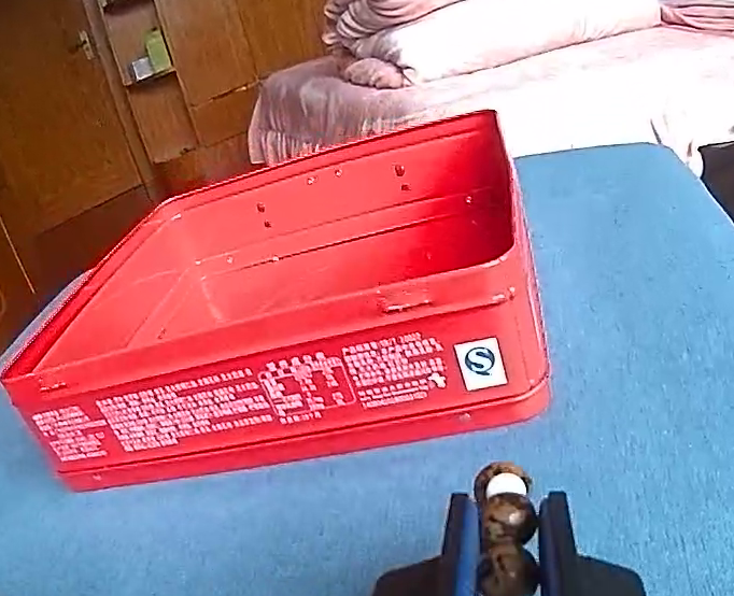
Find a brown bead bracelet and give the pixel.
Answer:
(504, 586)

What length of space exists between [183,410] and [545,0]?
122.0 centimetres

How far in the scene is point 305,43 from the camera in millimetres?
3410

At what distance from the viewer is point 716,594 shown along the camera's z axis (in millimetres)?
150

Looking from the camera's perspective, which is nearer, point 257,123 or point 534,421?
point 534,421

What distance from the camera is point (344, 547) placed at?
21.6 cm

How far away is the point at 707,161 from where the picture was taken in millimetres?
1121

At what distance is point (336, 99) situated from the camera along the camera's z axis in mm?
1458

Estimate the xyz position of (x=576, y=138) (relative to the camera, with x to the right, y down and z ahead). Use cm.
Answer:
(33.8, -27.1, 103.8)

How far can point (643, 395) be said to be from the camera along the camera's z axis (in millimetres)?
233

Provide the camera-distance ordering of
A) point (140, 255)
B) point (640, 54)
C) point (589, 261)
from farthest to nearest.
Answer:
point (640, 54)
point (140, 255)
point (589, 261)

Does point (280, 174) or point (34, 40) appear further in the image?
point (34, 40)

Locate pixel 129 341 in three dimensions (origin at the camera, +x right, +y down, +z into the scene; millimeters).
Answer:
(-146, 24, 386)

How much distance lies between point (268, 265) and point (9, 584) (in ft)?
0.906

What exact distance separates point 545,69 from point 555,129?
6.59 inches

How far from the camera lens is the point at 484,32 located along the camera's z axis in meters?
1.185

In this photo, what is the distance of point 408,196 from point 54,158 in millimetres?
3809

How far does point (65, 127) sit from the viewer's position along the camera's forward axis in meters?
3.586
